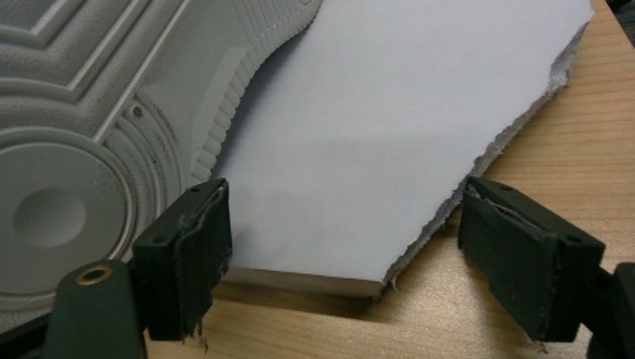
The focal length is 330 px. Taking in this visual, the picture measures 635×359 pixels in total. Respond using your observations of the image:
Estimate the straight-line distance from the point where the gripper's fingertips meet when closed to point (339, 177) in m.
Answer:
0.013

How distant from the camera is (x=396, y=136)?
0.403ft

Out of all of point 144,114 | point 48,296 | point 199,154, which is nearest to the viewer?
point 48,296

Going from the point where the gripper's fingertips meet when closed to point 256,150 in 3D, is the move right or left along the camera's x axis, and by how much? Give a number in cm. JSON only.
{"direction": "left", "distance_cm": 3.5}

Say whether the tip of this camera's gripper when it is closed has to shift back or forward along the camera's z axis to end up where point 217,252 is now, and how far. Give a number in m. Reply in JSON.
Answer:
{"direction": "back", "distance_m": 0.025}

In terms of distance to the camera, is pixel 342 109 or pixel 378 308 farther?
pixel 342 109

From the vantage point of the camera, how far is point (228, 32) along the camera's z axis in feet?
0.433

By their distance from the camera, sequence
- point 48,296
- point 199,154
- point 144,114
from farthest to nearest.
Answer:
point 199,154 > point 144,114 > point 48,296

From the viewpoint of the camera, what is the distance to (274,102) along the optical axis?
154mm

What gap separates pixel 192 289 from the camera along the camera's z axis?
72 millimetres

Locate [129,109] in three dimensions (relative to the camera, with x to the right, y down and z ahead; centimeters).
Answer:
(-5.7, -2.2, 10.0)

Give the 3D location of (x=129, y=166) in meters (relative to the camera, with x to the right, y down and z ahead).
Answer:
(-0.058, -0.004, 0.101)

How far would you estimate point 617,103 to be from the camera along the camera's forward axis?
11.9 cm

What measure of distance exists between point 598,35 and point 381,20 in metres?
0.094

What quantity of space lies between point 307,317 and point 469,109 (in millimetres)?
94

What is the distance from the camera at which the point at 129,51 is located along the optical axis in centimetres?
9.8

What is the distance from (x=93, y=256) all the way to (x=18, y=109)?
4.4 cm

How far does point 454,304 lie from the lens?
10.1cm

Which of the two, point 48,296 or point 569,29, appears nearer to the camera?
point 48,296

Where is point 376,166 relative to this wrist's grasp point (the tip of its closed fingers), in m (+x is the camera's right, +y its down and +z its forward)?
(0.013, -0.013, 0.007)

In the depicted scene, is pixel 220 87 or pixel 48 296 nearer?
pixel 48 296

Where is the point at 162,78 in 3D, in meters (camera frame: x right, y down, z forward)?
(-0.051, -0.034, 0.108)

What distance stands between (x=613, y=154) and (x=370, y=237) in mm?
86

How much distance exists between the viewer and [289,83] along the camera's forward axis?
158 millimetres

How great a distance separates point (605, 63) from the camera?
0.430 ft

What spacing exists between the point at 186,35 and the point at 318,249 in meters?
0.088

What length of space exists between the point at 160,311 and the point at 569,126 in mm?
144
